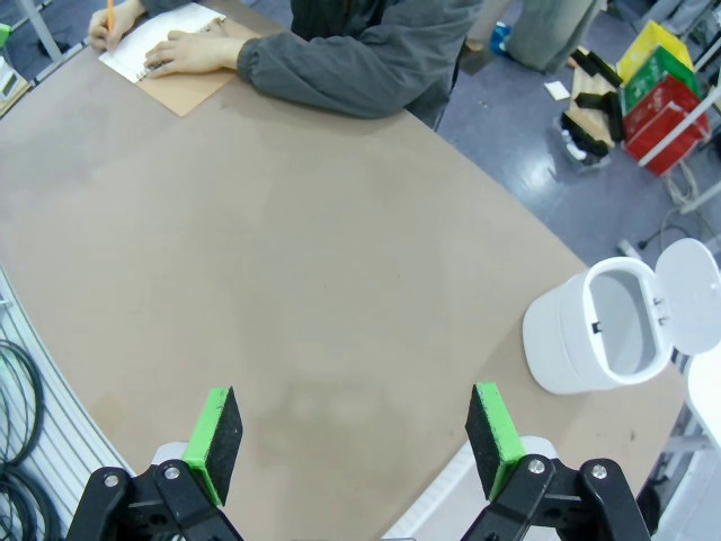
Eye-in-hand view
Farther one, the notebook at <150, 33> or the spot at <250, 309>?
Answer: Measured from the camera, the farther of the notebook at <150, 33> and the spot at <250, 309> is the notebook at <150, 33>.
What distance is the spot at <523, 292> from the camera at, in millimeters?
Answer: The camera is separated from the spot at <523, 292> by 500mm.
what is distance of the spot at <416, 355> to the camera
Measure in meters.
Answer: Measured from the camera, the spot at <416, 355> is 0.462m away.
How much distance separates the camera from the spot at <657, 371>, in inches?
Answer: The depth of the spot at <657, 371> is 13.3in.
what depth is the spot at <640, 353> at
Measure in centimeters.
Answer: From the viewpoint of this photo, the spot at <640, 353> is 40.3cm away.
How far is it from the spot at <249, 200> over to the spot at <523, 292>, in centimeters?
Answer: The distance separating the spot at <249, 200> and the spot at <523, 292> is roughly 36.9cm.
